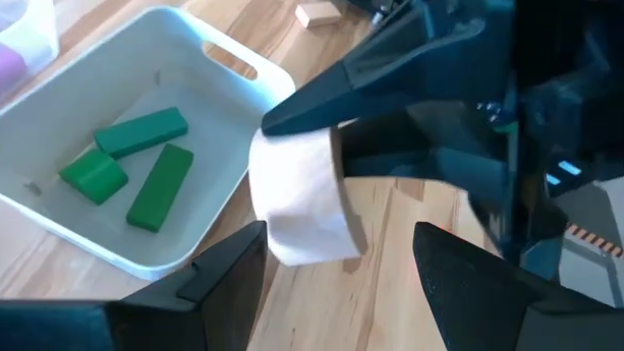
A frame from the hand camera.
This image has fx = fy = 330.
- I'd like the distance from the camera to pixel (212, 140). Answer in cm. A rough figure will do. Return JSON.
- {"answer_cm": 33}
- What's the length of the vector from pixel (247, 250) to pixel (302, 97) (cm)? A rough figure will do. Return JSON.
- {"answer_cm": 6}
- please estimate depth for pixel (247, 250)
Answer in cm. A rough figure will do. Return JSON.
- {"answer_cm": 8}
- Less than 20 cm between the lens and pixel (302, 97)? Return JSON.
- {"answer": true}
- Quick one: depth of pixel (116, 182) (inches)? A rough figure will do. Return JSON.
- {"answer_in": 11}
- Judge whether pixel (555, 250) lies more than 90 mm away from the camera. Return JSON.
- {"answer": true}
